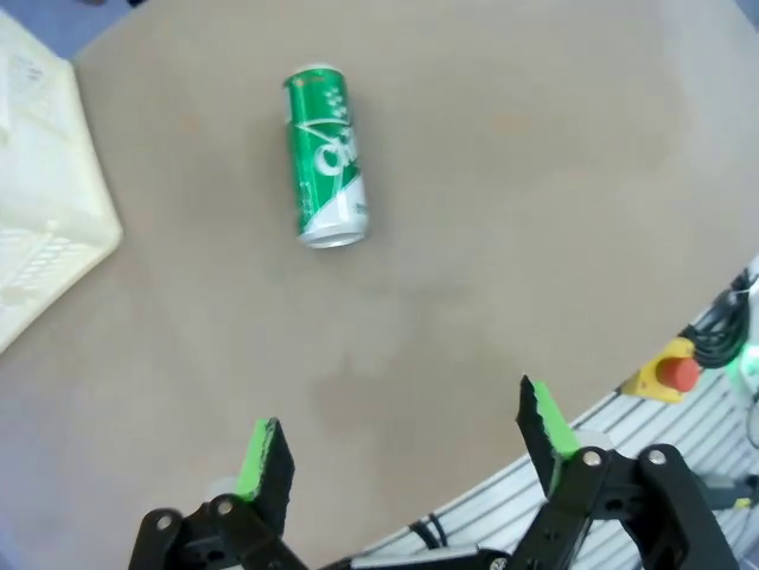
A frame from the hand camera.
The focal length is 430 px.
8.9 cm of clearance, enough for the green can near [325, 158]? Answer yes or no. Answer: Yes.
How much is the distance from the cream Shopping basket near [48, 227] to the green can near [325, 158]? A rough figure will do. Reply in plain English. Answer: Looks like 21 cm.
How much distance separates the camera from the green can near [325, 158]? A rough figure will do. Reply in plain English. Answer: 29 cm from the camera.
I'd like the distance from the camera to the cream Shopping basket near [48, 227]. A rough figure will do. Reply in plain English. Answer: Approximately 24 cm.
